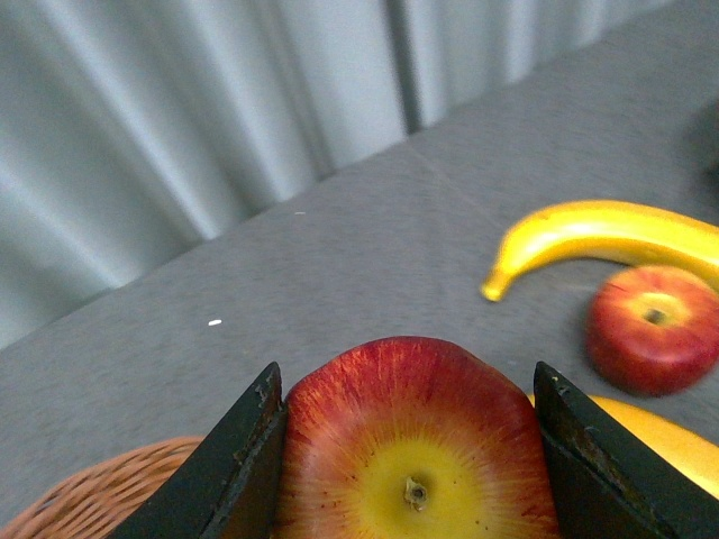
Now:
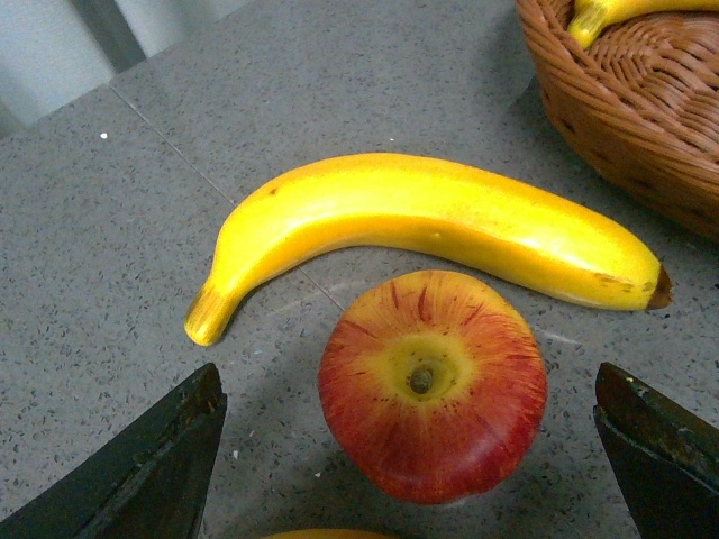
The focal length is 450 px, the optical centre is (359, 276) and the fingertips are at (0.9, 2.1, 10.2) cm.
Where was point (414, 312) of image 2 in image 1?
[652, 283]
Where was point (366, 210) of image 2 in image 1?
[608, 233]
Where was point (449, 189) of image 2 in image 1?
[665, 225]
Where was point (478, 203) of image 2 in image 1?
[685, 236]
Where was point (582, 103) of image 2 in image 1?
out of view
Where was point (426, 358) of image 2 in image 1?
[658, 306]
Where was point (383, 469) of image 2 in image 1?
[635, 351]
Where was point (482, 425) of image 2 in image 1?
[696, 338]
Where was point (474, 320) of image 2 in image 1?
[689, 289]
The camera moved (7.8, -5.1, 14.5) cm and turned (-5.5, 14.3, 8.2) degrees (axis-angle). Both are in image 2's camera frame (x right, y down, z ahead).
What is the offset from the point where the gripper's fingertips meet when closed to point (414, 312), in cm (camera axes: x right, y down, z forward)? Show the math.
Same point in image 1: (652, 283)
Lens distortion: small
With the camera's turn undone = (652, 283) rotated by (5.5, -14.3, -8.2) degrees = (509, 211)
Parallax in y = 211 − 312 = -101 px
Pixels from centre = 211 − 276 = -65 px
Depth = (focal length × move down − pixels from centre × move ahead) ÷ parallax = (450 × (-5.1) − (-65) × 14.5) ÷ (-101) = (-2295 − (-942.5)) ÷ (-101) = -1352.5 ÷ (-101) = 13.4 cm
Right of the camera = (x − centre x) × depth ÷ focal length = (414 − 359) × 13.4 ÷ 450 = 1.6 cm
Down from the camera = (y − centre y) × depth ÷ focal length = (312 − 276) × 13.4 ÷ 450 = 1.1 cm
Offset = (right, down, depth) − fingertips = (1.6, 1.1, 13.4) − (0.9, 2.1, 10.2) = (0.7, -1.0, 3.2) cm
Between the fingers? no
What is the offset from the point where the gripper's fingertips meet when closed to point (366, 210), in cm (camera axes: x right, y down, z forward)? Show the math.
Same point in image 1: (608, 233)
Lens distortion: small
With the camera's turn undone = (608, 233) rotated by (5.5, -14.3, -8.2) degrees = (469, 170)
Parallax in x = 469 − 366 = 103 px
Pixels from centre = 469 − 359 = 110 px
Depth = (focal length × move right − pixels from centre × move ahead) ÷ parallax = (450 × 7.8 − 110 × 14.5) ÷ 103 = (3510 − 1595) ÷ 103 = 1915 ÷ 103 = 18.6 cm
Right of the camera = (x − centre x) × depth ÷ focal length = (366 − 359) × 18.6 ÷ 450 = 0.3 cm
Down from the camera = (y − centre y) × depth ÷ focal length = (210 − 276) × 18.6 ÷ 450 = -2.7 cm
Offset = (right, down, depth) − fingertips = (0.3, -2.7, 18.6) − (0.9, 2.1, 10.2) = (-0.6, -4.8, 8.4) cm
Between the fingers? no
